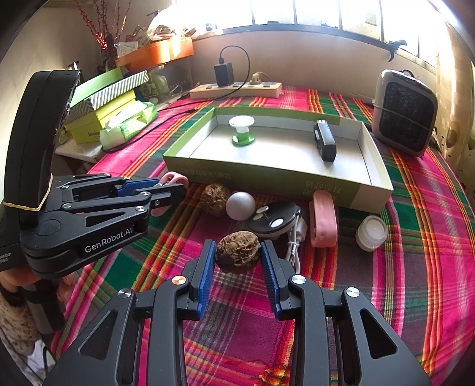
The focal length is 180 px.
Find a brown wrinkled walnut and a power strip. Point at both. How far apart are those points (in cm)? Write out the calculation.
Brown wrinkled walnut: at (238, 255), depth ≈ 10.6 cm
Power strip: at (267, 89), depth ≈ 37.8 cm
Offset in the image plane ≈ 30.7 cm
Depth offset = 37.8 - 10.6 = 27.2 cm
Total distance = √(offset in the image plane² + depth offset²) = √(30.7² + 27.2²) = 41.0 cm
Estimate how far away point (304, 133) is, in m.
0.250
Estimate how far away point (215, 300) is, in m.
0.118
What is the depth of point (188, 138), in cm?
22.6
